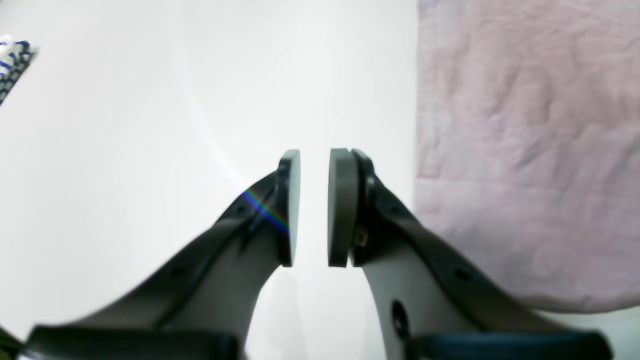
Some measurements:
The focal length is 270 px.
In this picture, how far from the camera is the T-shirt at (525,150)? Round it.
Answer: 26 centimetres
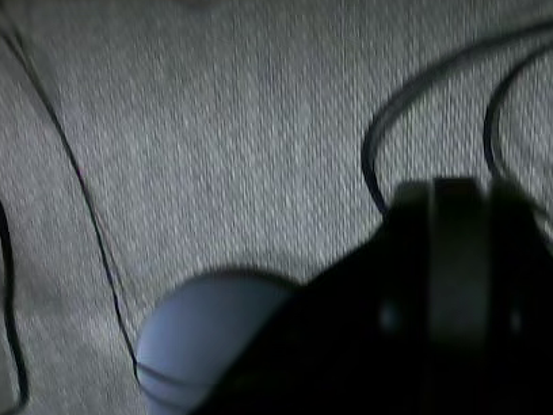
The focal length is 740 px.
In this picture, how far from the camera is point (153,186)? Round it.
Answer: 103 centimetres
